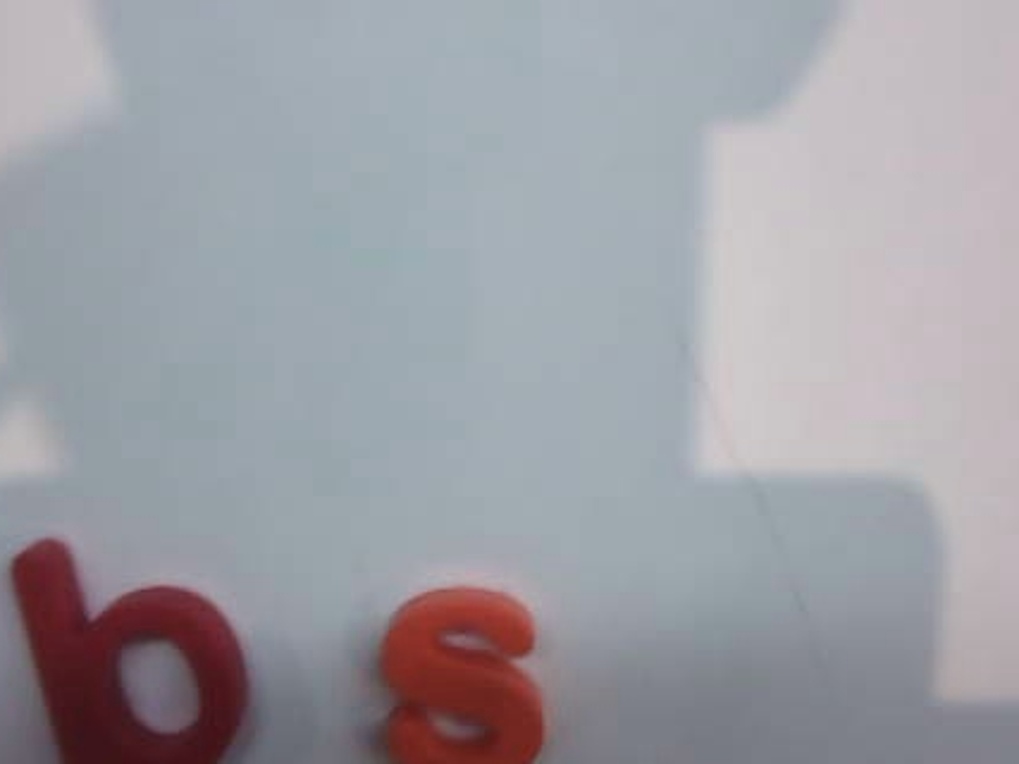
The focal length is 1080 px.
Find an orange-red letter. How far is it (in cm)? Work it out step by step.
Pixel: (442, 676)
Edges: (395, 687), (533, 683)
Apparent size = √((533 − 395)² + (687 − 683)²) = 138 px
True size ≈ 1.7 cm
Distance from the camera = focal length × true size ÷ apparent size = 1080 × 1.7 ÷ 138 = 13.3 cm
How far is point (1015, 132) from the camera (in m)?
0.129
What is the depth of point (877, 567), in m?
0.136
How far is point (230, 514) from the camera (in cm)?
13.4
